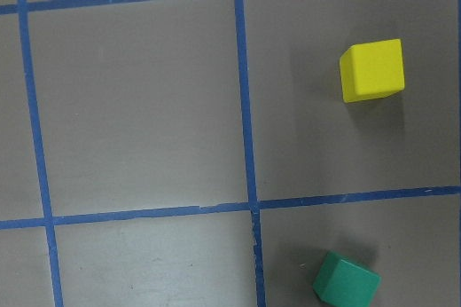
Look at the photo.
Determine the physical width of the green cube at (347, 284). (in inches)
2.6 inches
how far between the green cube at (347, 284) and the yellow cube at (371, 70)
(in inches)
8.7 inches
